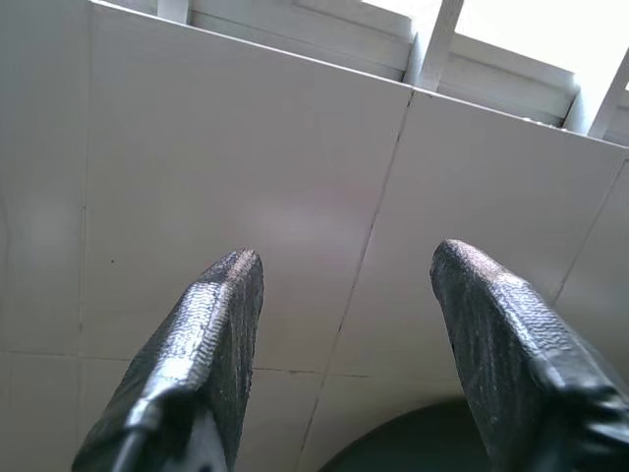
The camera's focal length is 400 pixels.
10 cm: is the point at column 389, row 119 farther than that from the camera? (Y/N)
=> Y.
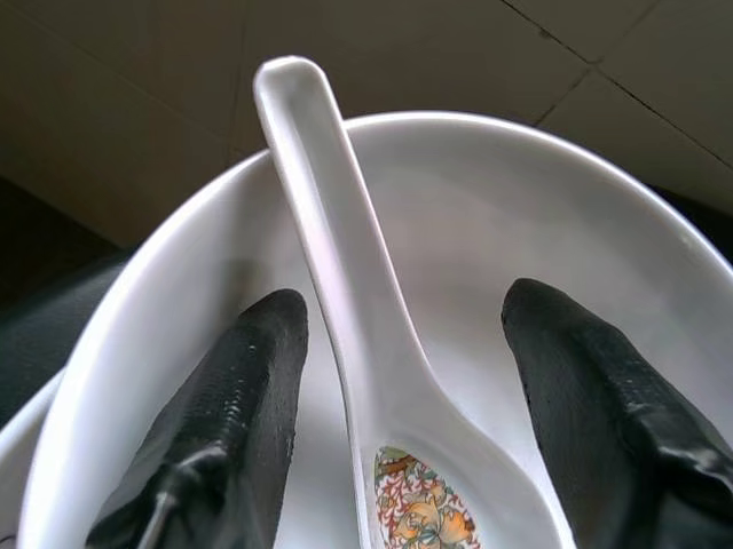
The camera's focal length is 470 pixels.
10 cm: is the point at column 561, row 205 farther than that from the camera? (Y/N)
=> Y.
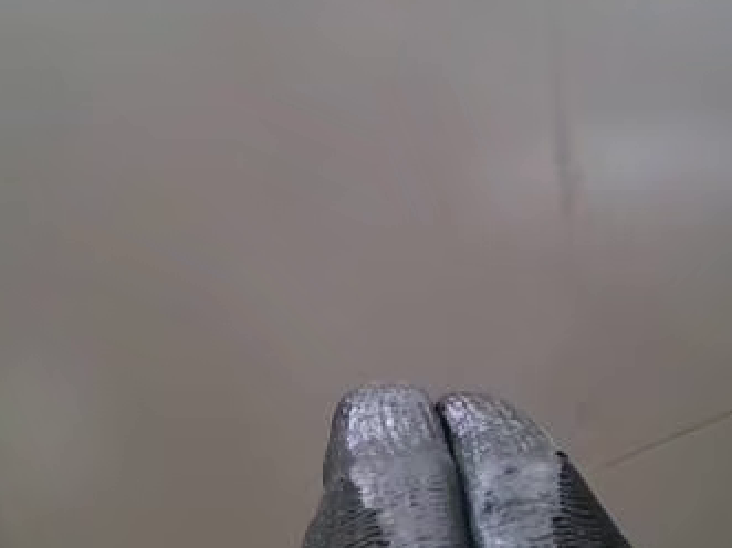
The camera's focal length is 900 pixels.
50 cm: is the point at column 385, row 230 farther than that from the camera? (Y/N)
=> N.
